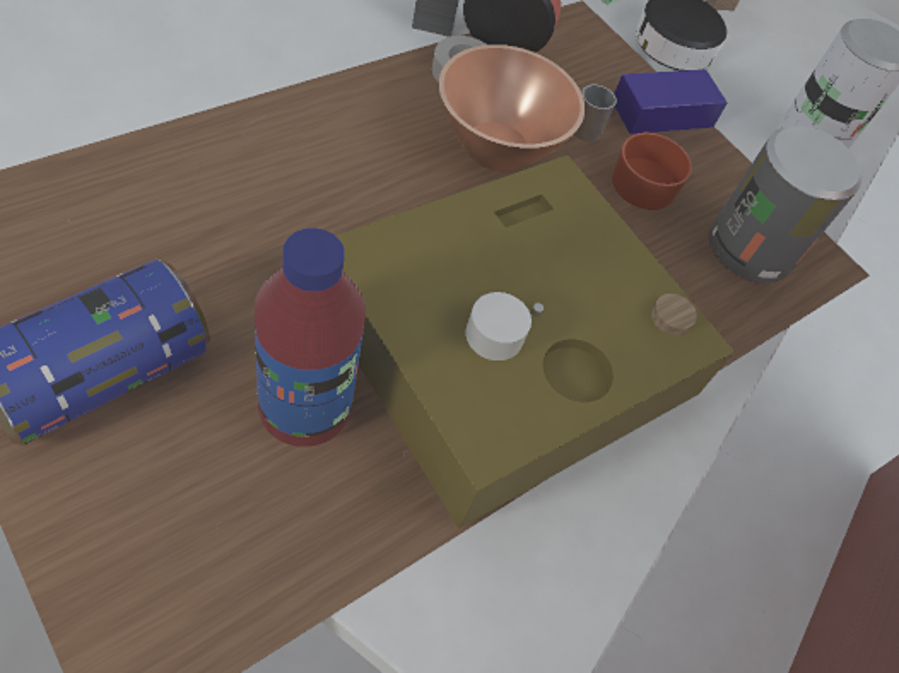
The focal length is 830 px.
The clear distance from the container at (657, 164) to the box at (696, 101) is 1.2 in.
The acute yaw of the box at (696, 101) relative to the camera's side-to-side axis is 16°.
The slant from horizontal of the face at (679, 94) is 0°.
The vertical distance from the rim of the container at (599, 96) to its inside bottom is 1.3 in.
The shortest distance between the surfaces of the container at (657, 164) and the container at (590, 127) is 1.2 in.
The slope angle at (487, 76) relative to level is 63°.
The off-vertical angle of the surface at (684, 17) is 90°.
